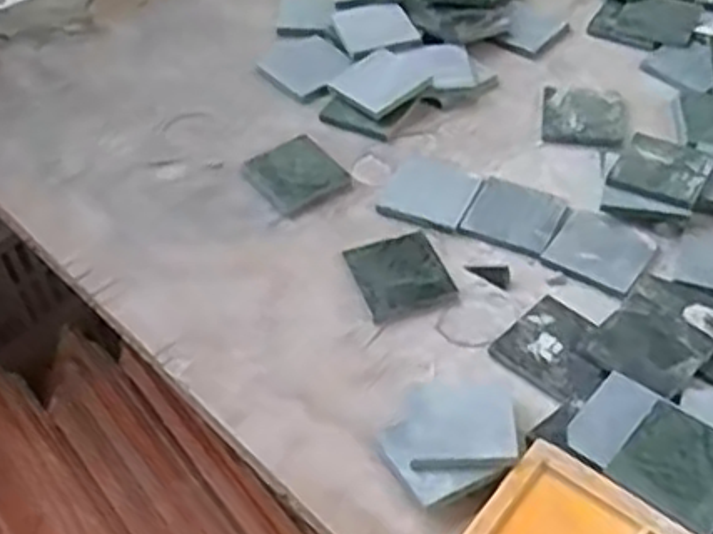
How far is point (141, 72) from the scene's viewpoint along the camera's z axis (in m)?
0.637

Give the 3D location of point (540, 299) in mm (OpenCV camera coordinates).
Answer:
(96, 17, 513)

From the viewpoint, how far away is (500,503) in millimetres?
427

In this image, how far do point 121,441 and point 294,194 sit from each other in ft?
0.760

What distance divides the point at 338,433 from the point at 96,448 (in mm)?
281

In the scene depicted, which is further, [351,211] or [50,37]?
[50,37]

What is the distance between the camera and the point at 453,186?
569 mm

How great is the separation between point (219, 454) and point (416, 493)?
0.234 metres

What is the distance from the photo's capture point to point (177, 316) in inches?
20.25

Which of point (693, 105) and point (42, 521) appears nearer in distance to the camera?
point (693, 105)

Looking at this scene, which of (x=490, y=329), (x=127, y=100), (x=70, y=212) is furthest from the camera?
(x=127, y=100)

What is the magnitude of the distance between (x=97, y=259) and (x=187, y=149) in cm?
9.3

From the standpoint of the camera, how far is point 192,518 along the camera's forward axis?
62.4cm

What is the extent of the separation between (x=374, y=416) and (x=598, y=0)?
0.372 metres

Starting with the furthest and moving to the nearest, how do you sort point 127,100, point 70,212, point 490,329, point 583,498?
point 127,100
point 70,212
point 490,329
point 583,498

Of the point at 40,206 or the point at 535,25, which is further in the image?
the point at 535,25

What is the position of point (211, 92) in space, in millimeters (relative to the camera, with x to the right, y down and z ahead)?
(-94, -112, 626)

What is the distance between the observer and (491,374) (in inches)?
18.97

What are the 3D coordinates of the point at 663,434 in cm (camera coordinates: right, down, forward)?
(13.6, 7.4, 43.8)

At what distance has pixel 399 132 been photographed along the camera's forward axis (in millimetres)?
598

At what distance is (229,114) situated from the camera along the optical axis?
61.0cm

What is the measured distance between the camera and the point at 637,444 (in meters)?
0.437

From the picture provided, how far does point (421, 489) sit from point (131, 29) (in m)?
0.408
